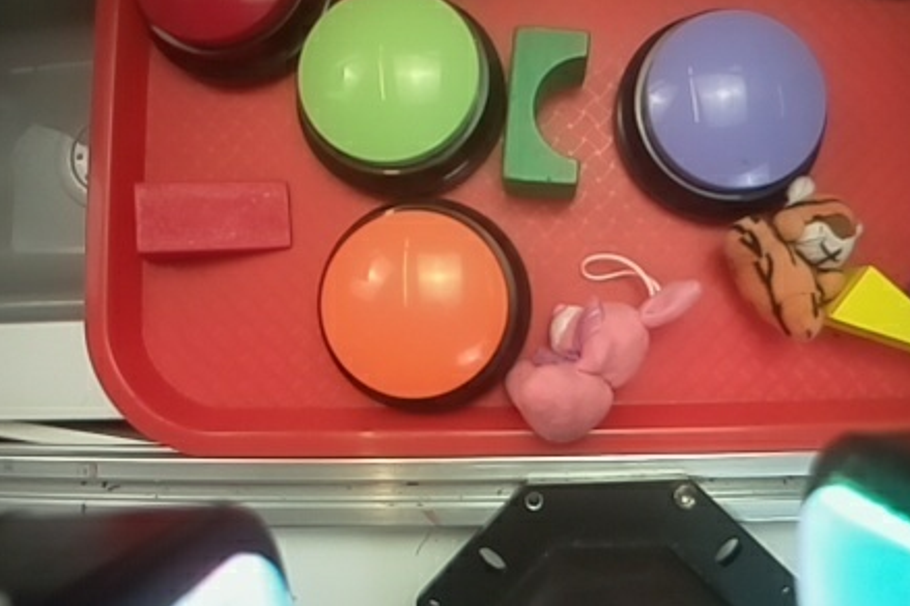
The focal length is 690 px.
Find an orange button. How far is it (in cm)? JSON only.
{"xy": [415, 301], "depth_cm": 25.7}
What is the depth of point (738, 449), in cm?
27.3
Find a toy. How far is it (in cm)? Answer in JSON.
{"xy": [581, 364], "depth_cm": 24.9}
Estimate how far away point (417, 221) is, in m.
0.26
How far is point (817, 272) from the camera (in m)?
0.27
